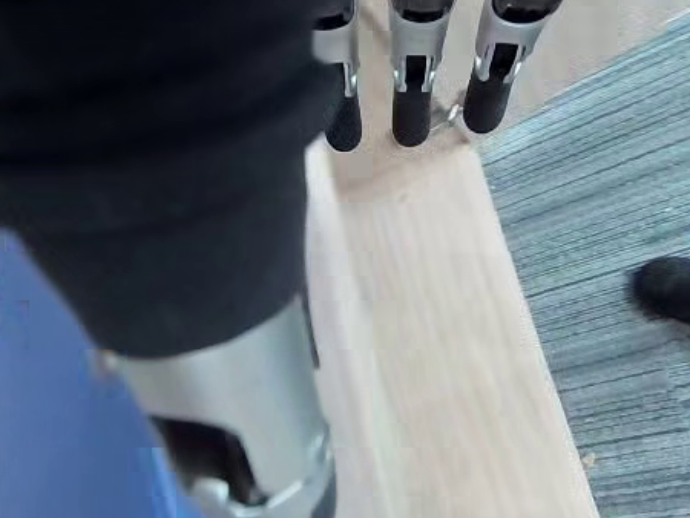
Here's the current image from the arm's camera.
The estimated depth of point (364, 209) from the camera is 64 cm.
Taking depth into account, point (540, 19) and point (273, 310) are 11 cm apart.
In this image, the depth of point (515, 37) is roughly 13 cm.
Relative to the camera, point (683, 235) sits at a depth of 52 cm.
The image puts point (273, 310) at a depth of 6 cm.
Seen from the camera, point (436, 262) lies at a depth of 59 cm.
